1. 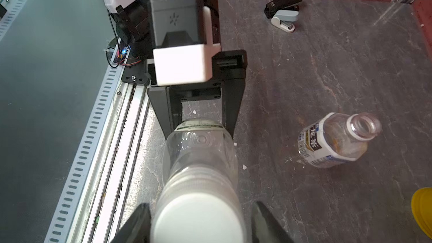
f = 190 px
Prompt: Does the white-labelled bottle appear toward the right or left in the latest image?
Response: right

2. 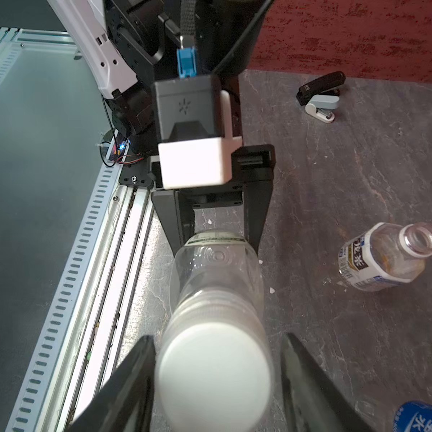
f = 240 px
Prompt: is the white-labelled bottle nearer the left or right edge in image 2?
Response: right

